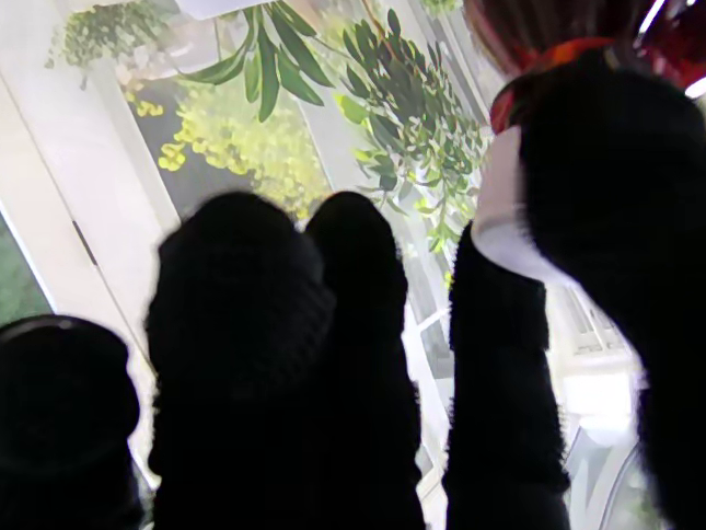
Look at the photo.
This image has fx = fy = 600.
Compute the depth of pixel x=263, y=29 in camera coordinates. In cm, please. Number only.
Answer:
63.5
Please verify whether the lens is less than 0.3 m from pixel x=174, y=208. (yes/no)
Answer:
No.
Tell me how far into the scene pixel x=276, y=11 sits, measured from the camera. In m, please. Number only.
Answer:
0.657
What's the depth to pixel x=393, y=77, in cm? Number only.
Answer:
81.5
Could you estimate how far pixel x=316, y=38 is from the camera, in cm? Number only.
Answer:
70.3
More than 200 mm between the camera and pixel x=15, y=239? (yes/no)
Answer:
Yes.
